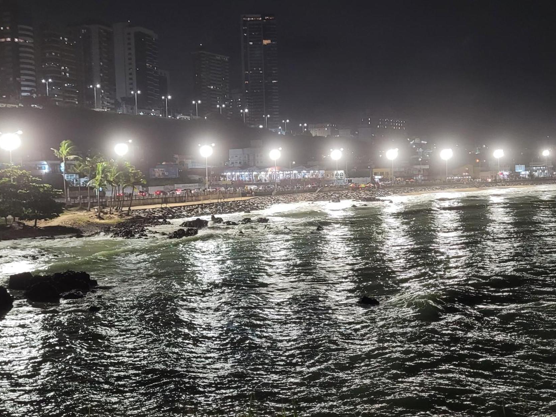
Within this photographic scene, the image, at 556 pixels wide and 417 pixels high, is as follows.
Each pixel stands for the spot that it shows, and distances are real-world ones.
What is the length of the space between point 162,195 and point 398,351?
61302 mm

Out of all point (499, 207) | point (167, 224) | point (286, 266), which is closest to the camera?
point (286, 266)

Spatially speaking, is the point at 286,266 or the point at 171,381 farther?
the point at 286,266

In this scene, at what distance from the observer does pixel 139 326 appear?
14299 mm

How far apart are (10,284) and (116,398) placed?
13.1 meters

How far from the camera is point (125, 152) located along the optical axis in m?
55.7

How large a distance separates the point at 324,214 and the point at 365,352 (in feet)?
140

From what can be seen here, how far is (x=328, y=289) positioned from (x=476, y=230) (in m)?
21.7

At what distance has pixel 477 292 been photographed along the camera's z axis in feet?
56.5

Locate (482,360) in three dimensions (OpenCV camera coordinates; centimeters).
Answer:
(487, 363, 1081)

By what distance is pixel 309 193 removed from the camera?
78.8 m

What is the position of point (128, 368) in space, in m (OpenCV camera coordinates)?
(-3.69, 3.95, 11.12)

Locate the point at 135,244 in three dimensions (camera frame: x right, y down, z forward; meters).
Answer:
(-10.31, 2.63, 32.49)

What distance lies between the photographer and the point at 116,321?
14.8 metres

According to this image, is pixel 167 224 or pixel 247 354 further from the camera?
pixel 167 224

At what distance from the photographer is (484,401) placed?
8.89 m

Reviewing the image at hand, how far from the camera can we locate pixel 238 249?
30.1 meters

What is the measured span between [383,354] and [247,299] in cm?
717

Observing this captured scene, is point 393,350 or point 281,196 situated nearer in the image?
point 393,350

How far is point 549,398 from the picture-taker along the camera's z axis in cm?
890

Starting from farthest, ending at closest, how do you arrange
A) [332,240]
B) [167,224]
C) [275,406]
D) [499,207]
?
[499,207] > [167,224] > [332,240] > [275,406]

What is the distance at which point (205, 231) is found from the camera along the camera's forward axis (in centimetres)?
3968

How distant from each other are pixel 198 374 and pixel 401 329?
19.8 ft
